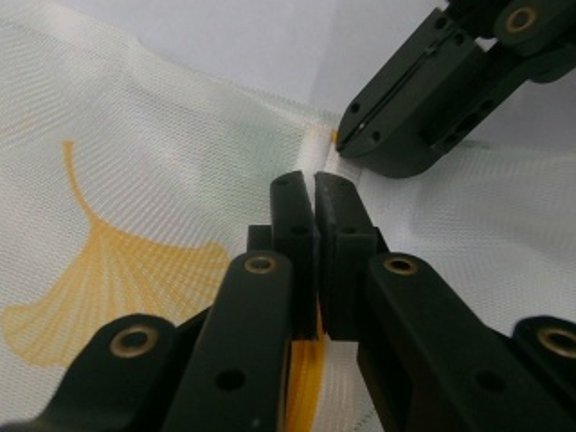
What margin of depth does point (333, 98) have over point (405, 139)? -> 0.033m.
Which sits further from the lens, point (40, 182) or point (463, 108)? -> Point (40, 182).
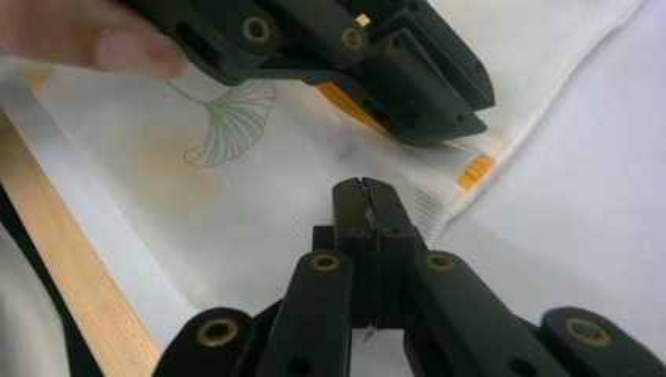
What margin of depth does point (129, 289) have over point (660, 206)? -> 0.028m.
Which sits further from the lens, point (486, 308) or point (280, 143)? -> Point (280, 143).
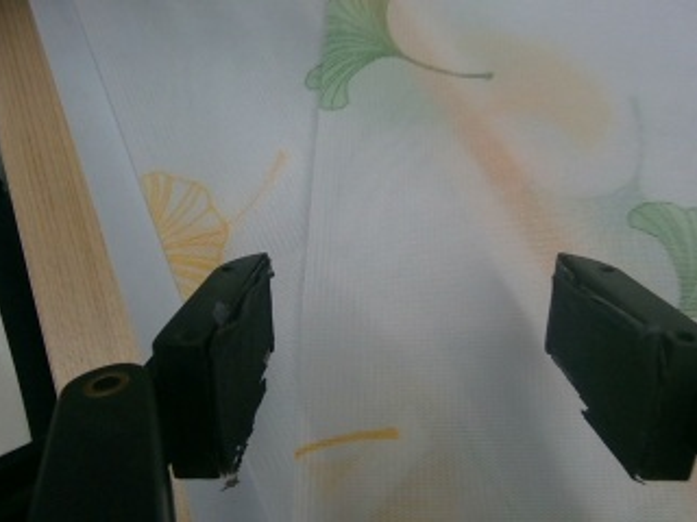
What margin of depth does point (399, 127) have over point (168, 327)? -> 0.072m.
Which sits further from the lens, point (299, 420) or point (194, 205)? -> Point (194, 205).
